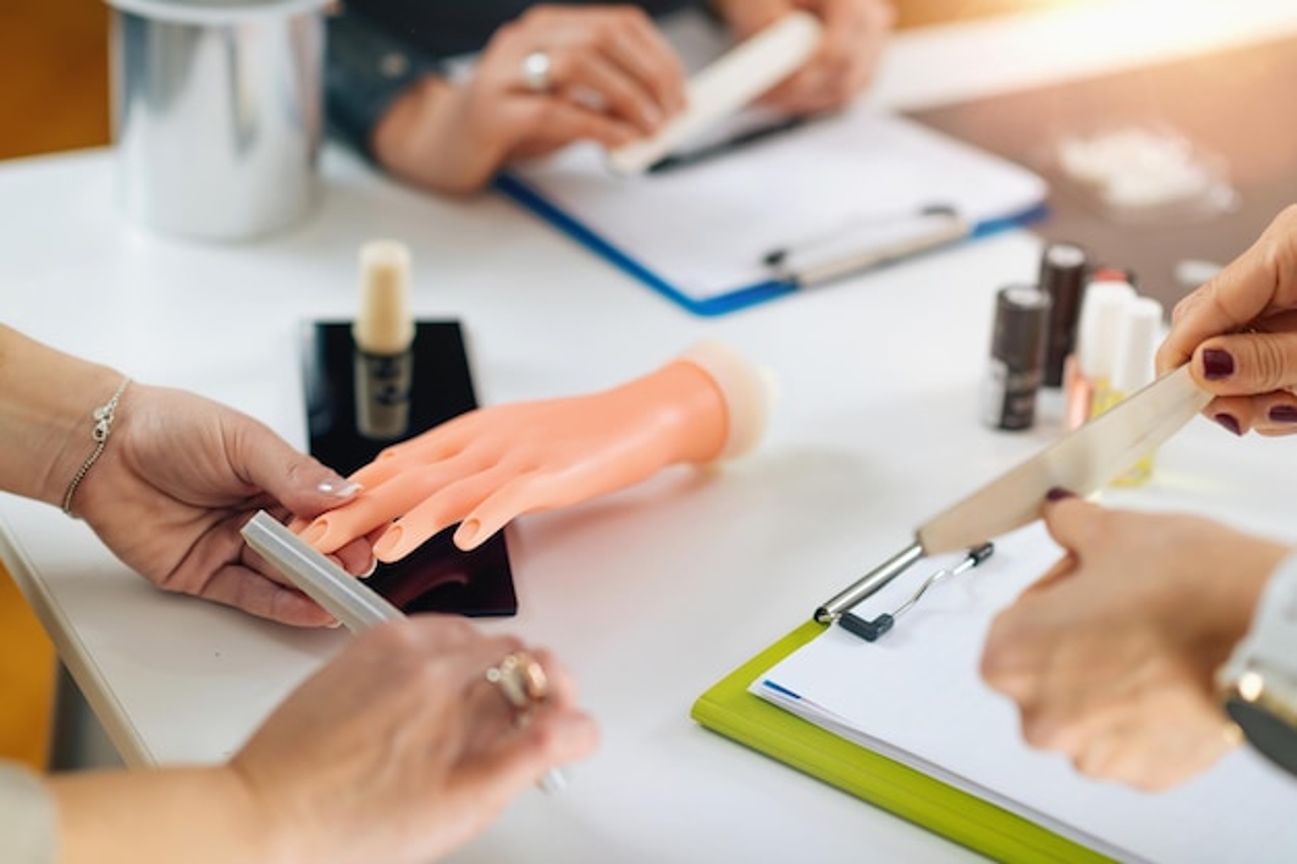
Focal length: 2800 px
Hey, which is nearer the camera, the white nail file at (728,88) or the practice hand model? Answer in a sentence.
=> Comparing how far the white nail file at (728,88) and the practice hand model are from the camera, the nearer is the practice hand model.
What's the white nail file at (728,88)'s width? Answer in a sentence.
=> The width of the white nail file at (728,88) is 0.03 meters.
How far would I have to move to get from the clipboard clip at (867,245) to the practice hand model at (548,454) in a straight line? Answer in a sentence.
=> The Euclidean distance from the clipboard clip at (867,245) to the practice hand model at (548,454) measures 0.31 meters.
